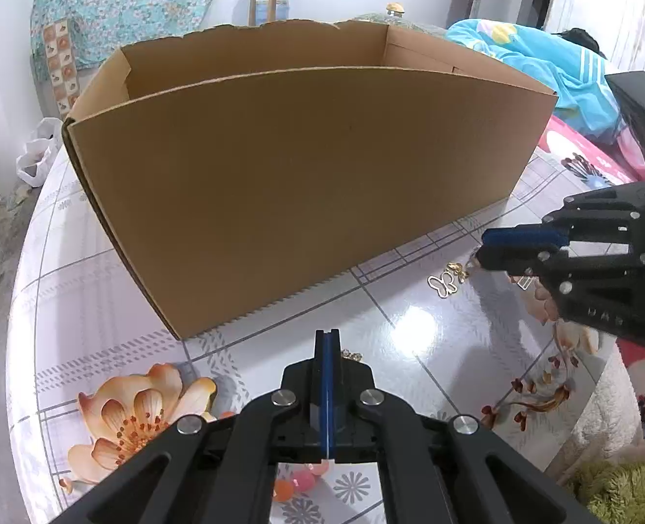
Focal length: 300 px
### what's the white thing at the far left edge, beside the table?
a white plastic bag

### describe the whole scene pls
An open container sits tilted-looking on a round table with a shiny, flower-printed cover, with a few small metallic trinkets and some beads lying nearby. Black gripper jaws come in from the bottom, and another black gripper reaches in from the right. Colourful fabric and other household items are in the background.

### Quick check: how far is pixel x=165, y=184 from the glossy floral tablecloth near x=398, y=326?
About 12.9 cm.

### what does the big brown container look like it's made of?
It looks like it's made of cardboard.

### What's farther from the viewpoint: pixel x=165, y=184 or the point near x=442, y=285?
I think the point near x=442, y=285.

